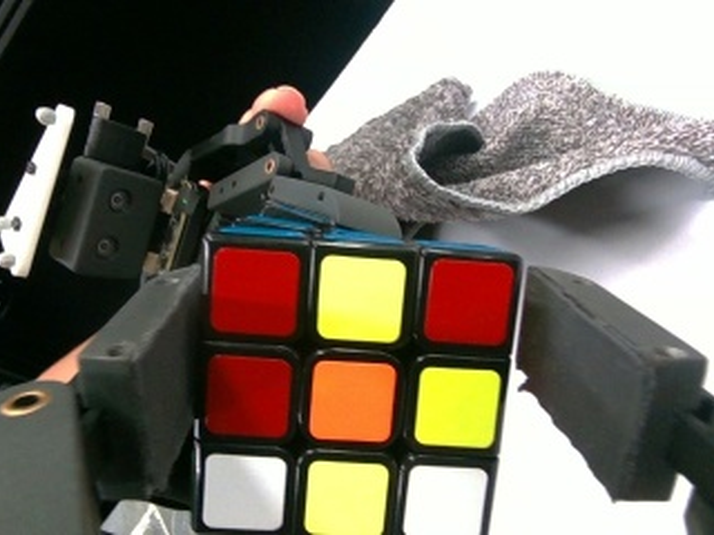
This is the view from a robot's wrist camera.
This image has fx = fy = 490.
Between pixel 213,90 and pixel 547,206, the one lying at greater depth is pixel 213,90.
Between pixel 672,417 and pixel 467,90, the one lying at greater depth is pixel 467,90.
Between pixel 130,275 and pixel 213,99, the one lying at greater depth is pixel 213,99.
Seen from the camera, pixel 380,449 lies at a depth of 3 inches.
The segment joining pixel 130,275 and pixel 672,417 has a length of 7 inches.
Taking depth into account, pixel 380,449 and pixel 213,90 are 45 inches apart.
